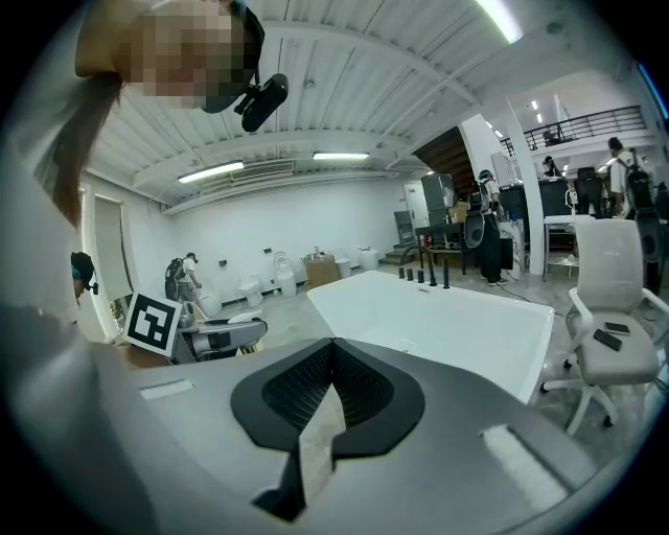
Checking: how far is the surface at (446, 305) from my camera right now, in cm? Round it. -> 79
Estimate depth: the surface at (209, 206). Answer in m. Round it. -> 3.02
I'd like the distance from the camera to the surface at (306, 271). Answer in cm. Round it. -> 340
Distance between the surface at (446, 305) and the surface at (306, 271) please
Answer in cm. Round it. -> 291
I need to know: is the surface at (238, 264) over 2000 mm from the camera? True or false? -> true
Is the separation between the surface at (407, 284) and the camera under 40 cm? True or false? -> false
